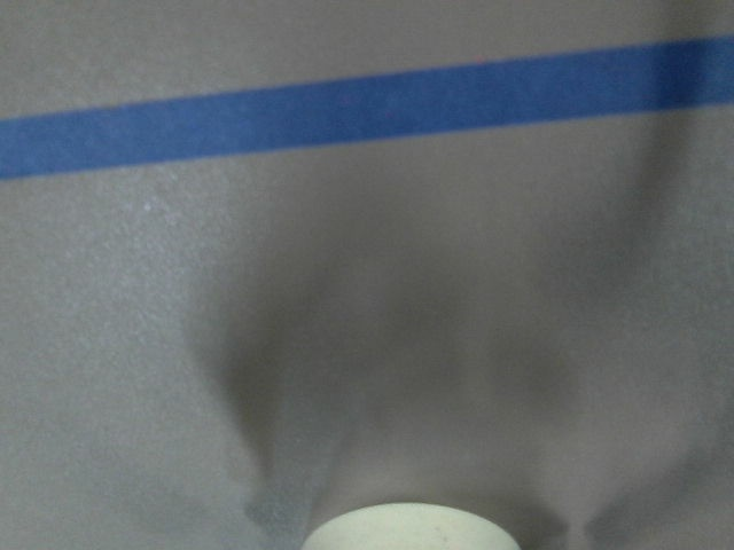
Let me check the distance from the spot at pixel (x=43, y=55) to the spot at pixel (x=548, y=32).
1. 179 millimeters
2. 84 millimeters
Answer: 2.
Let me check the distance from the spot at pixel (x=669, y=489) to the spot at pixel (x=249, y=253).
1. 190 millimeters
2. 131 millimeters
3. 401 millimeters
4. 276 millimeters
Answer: 2.
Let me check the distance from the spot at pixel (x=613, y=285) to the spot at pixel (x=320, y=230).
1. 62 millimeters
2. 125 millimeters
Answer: 1.
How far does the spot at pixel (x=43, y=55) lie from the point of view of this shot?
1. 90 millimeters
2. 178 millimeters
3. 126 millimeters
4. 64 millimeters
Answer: 1.
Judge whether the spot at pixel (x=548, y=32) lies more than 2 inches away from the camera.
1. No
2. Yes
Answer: 2.
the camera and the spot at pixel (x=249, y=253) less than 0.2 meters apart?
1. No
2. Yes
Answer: 2.
